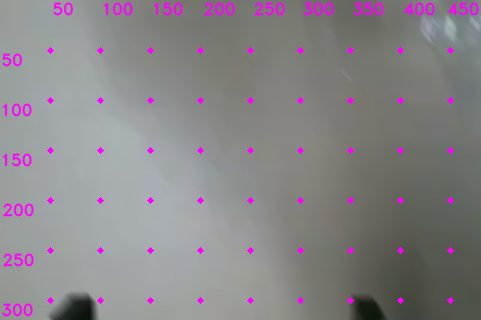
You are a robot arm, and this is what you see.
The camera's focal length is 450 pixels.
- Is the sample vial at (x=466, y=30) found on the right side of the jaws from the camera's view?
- Yes.
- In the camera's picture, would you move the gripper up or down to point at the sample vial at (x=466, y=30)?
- Up.
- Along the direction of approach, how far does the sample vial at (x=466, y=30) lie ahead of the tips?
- Approximately 24.1 cm.
